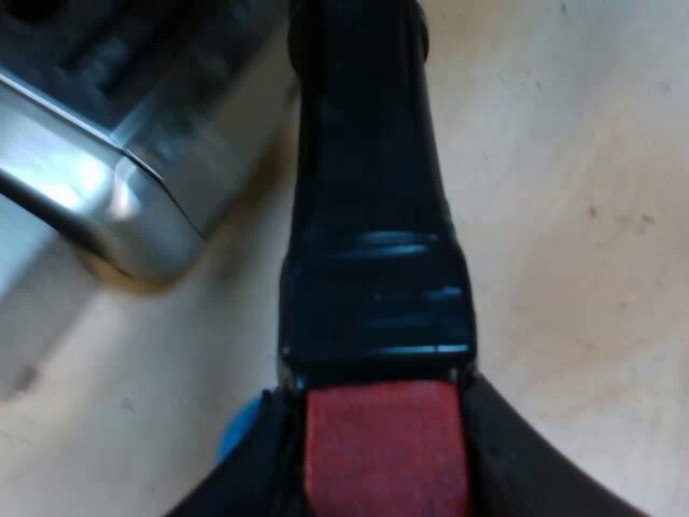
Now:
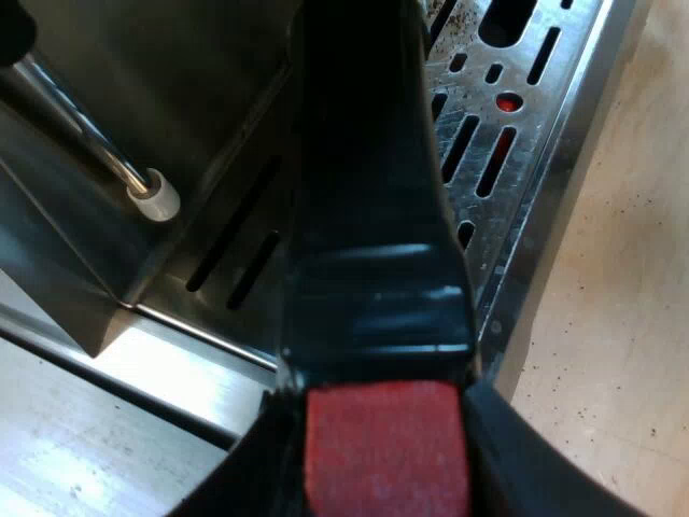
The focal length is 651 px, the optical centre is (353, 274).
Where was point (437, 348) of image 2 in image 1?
moved
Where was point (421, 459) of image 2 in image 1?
moved
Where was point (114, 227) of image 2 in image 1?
out of view
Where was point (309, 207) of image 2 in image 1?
moved
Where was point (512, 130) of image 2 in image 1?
out of view
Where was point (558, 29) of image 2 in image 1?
out of view
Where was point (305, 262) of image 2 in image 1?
moved
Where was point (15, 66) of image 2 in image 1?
out of view
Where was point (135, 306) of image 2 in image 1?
out of view
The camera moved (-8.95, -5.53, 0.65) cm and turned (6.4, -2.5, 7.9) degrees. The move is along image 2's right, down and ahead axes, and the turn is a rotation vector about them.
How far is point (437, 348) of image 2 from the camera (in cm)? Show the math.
In image 1: it moved, so can't triangulate
Estimated depth ~ 8.5 cm
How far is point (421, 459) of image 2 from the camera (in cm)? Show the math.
In image 1: it moved, so can't triangulate
Estimated depth ~ 8.1 cm
